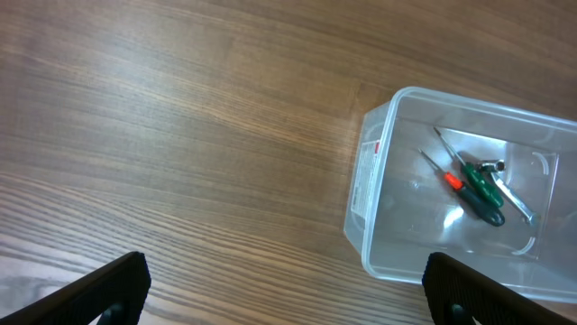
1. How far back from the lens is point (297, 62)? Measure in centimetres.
About 35.6 centimetres from the camera.
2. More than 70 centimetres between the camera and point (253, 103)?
no
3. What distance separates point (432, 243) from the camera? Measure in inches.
Somewhere near 15.3 inches.
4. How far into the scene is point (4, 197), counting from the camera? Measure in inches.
Looks like 12.7 inches.
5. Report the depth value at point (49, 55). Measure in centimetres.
32.3 centimetres from the camera.
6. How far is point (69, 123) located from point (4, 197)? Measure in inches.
I get 4.2 inches.
